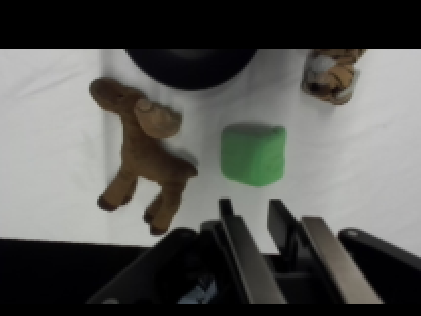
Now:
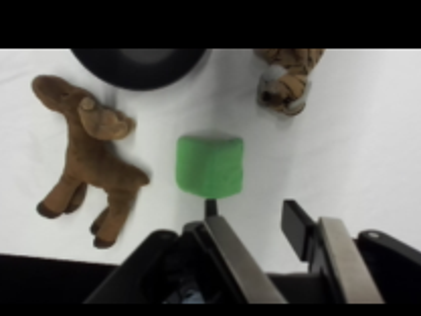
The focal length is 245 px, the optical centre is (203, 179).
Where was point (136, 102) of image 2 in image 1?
[183, 97]
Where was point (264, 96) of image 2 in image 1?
[311, 87]
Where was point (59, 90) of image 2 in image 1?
[115, 92]
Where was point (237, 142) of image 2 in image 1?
[280, 132]
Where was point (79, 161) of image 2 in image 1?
[137, 158]
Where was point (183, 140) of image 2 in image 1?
[227, 132]
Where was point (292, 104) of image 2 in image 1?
[340, 94]
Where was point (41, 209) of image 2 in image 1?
[102, 203]
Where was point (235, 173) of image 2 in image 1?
[279, 162]
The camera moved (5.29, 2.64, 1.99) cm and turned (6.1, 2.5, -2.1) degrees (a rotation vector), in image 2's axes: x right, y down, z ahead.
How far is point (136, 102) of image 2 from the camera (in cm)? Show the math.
In image 1: (183, 97)
Lens distortion: small
Without the rotation = (183, 97) rotated by (-6.1, -2.5, 2.1) degrees = (175, 124)
Disparity in x = 175 - 136 = 39 px
Pixels from centre = 175 - 203 = -28 px
Depth = (focal length * move right - pixels from centre * move ahead) / disparity = (245 * 5.29 - (-28) * 1.99) / 39 = (1296.05 - (-55.72)) / 39 = 1351.77 / 39 = 34.7 cm
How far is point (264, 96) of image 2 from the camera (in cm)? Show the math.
In image 1: (311, 87)
Lens distortion: small
Without the rotation = (311, 87) rotated by (-6.1, -2.5, 2.1) degrees = (298, 121)
Disparity in x = 298 - 264 = 34 px
Pixels from centre = 298 - 203 = 95 px
Depth = (focal length * move right - pixels from centre * move ahead) / disparity = (245 * 5.29 - 95 * 1.99) / 34 = (1296.05 - 189.05) / 34 = 1107 / 34 = 32.6 cm
